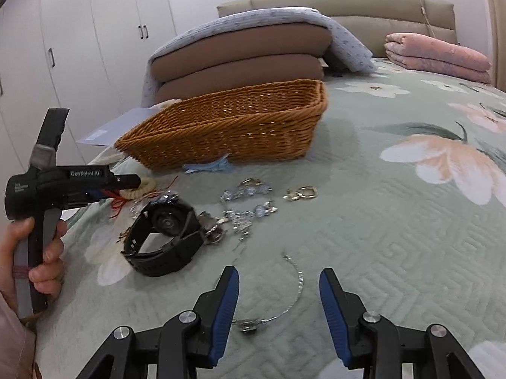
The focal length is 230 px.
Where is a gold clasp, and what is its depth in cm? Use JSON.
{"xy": [301, 193], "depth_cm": 20.8}
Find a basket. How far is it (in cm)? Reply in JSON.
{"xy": [235, 125], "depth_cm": 20.9}
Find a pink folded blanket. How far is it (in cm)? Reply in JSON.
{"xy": [438, 58], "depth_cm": 80.6}
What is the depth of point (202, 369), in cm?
10.4
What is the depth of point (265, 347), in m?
0.112
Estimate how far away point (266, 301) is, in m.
0.134
